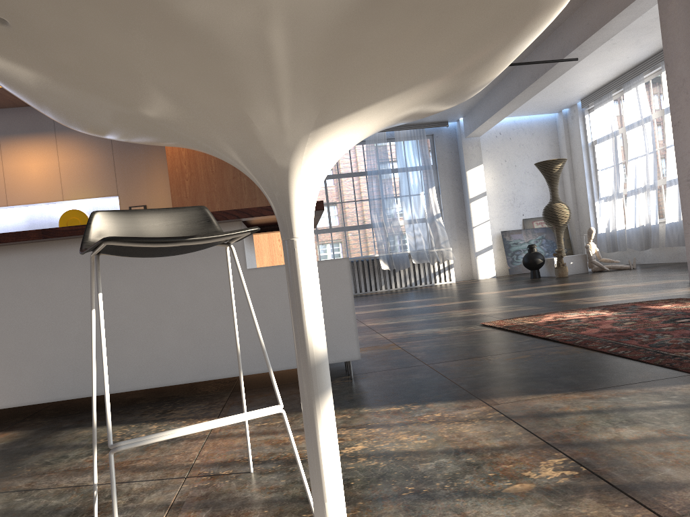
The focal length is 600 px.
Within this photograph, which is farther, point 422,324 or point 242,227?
point 422,324

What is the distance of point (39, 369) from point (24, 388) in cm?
12

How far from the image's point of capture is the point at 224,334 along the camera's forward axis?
3099 millimetres

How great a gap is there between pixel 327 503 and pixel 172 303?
2.35m

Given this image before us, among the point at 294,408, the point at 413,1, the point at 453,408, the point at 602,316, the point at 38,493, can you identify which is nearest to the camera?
the point at 413,1

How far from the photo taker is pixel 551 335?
390 cm

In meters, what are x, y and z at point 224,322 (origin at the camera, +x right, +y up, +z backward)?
(-0.76, -0.27, -3.10)

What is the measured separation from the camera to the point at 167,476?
1.91 meters

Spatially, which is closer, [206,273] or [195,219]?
[195,219]

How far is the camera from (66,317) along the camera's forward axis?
3000 mm

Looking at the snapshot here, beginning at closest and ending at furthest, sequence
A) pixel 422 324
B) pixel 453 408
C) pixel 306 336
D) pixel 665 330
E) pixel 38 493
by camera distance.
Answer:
pixel 306 336 → pixel 38 493 → pixel 453 408 → pixel 665 330 → pixel 422 324

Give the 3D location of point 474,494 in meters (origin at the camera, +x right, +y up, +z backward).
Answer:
(0.26, -0.55, -1.48)

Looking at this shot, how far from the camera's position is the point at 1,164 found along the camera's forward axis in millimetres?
5453

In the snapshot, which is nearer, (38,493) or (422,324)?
(38,493)

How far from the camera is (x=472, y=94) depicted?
115 centimetres

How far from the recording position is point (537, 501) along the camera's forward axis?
1.39 m

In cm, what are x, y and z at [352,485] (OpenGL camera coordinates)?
(-5, -59, -163)

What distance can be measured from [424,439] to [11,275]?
2269 mm

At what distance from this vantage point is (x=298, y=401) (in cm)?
282

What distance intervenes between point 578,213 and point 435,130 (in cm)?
416

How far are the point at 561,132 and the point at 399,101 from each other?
15419 mm

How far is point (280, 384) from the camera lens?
10.9 ft

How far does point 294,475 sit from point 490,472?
0.58 metres
